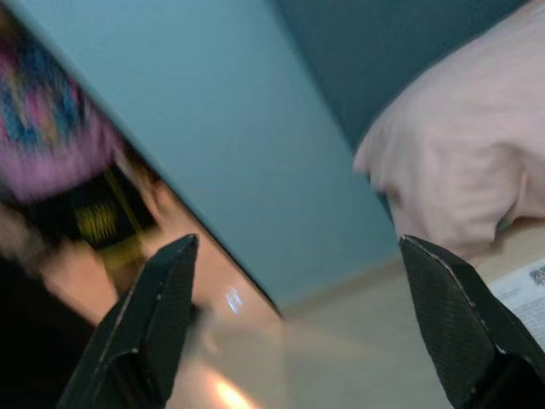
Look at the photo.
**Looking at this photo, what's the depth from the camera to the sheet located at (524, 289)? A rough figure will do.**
Approximately 29 centimeters.

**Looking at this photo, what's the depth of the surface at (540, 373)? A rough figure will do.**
Approximately 6 centimeters.

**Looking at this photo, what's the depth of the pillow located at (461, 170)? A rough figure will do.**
Approximately 31 centimeters.

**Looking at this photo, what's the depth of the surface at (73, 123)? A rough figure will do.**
Approximately 87 centimeters.

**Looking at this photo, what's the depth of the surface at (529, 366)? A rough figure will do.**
Approximately 6 centimeters.

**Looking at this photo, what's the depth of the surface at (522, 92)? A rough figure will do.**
Approximately 31 centimeters.

